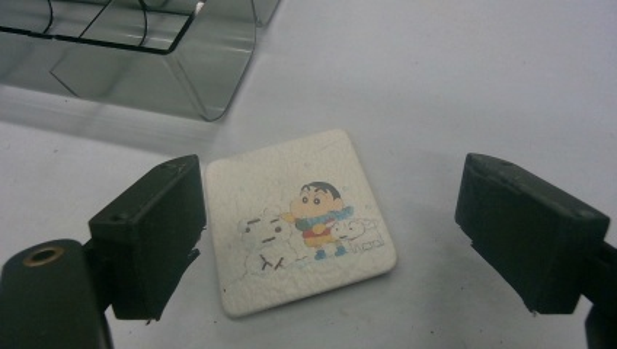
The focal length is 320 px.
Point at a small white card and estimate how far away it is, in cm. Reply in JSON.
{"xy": [300, 236], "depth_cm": 10.7}
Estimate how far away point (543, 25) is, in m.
0.16
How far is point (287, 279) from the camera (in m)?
0.10
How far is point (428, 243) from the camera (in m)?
0.11
